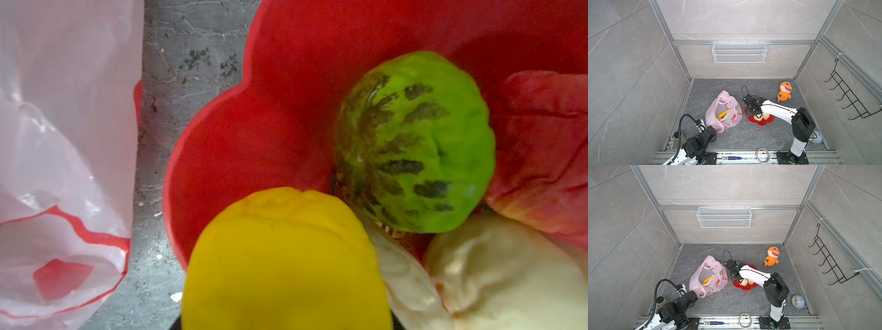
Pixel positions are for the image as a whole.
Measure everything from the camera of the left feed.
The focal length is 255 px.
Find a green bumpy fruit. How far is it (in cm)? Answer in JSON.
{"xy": [415, 144], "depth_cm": 9.2}
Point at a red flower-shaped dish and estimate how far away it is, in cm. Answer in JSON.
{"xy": [336, 19], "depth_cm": 12.0}
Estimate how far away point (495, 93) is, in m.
0.13
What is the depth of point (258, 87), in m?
0.11
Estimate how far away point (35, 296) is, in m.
0.11
